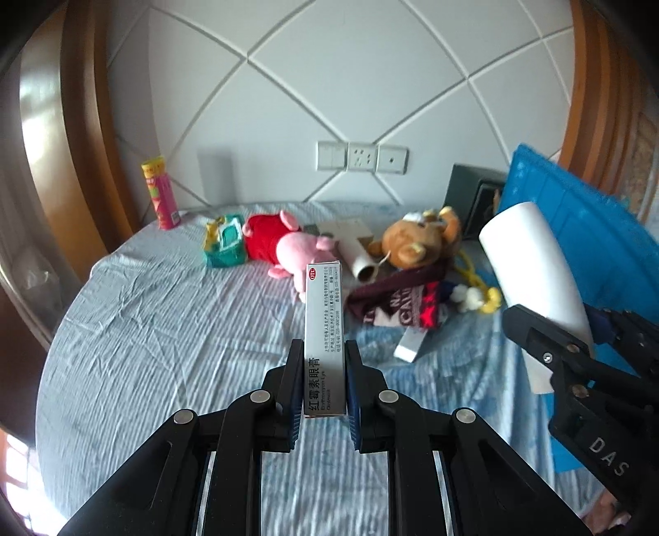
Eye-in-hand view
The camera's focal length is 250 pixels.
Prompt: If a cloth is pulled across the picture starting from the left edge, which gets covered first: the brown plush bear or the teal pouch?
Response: the teal pouch

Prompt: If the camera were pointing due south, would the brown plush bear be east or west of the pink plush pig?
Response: west

